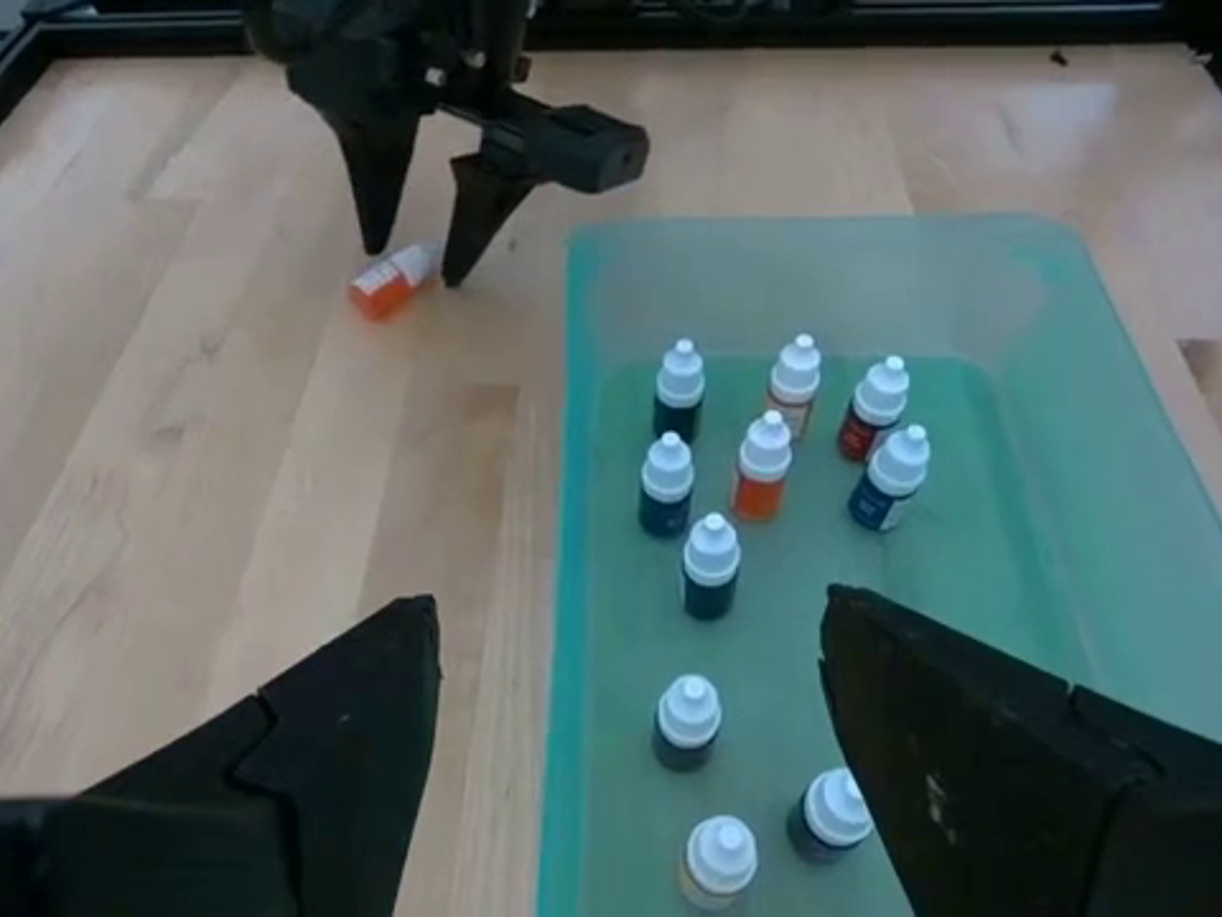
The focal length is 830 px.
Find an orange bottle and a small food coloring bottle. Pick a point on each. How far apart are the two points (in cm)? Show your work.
Orange bottle: at (395, 278), depth ≈ 38.7 cm
Small food coloring bottle: at (882, 390), depth ≈ 29.4 cm
Difference across the image ≈ 20.0 cm
Depth difference = 38.7 - 29.4 = 9.3 cm
Total distance = √(difference across the image² + depth difference²) = √(20.0² + 9.3²) = 22.1 cm
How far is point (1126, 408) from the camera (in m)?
0.268
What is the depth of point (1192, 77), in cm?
46.6
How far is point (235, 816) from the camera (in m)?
0.054
